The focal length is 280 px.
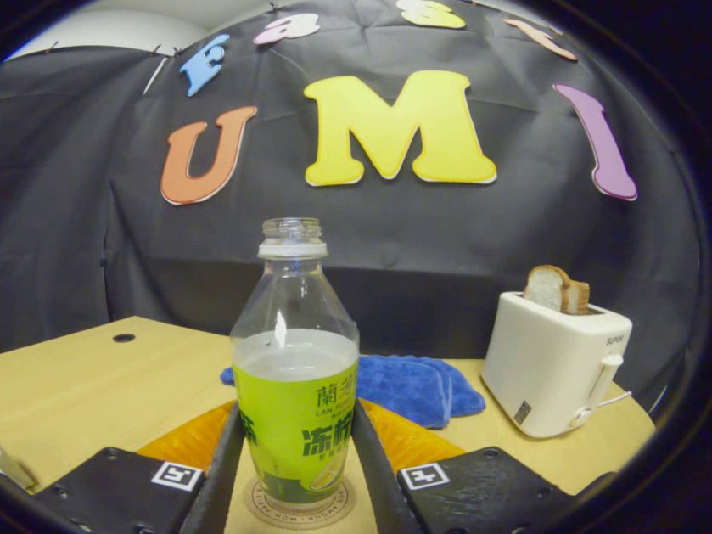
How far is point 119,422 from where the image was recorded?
18.4cm

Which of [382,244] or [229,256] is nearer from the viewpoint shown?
[382,244]

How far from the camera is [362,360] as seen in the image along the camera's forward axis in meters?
0.428

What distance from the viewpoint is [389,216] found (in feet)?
1.552

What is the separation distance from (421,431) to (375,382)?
28.0cm

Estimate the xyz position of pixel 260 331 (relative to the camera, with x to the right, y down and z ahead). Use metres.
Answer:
(-0.038, 0.030, 0.102)

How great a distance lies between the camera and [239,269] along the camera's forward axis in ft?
1.775

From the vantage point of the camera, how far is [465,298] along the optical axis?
1.455 feet

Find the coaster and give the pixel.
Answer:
(302, 520)

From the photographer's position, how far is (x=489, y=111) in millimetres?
411

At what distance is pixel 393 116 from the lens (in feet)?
1.545

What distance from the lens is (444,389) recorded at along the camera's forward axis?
345mm

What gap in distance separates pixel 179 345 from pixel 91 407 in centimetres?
28.3

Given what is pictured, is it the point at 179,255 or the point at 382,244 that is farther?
the point at 179,255

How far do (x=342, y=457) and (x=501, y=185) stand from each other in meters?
0.488

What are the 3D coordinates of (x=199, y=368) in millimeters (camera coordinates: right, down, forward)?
(-264, 200, 384)

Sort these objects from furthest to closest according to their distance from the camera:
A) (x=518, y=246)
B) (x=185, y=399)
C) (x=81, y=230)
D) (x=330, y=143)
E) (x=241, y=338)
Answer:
(x=81, y=230), (x=330, y=143), (x=518, y=246), (x=185, y=399), (x=241, y=338)

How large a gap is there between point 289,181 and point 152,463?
555mm
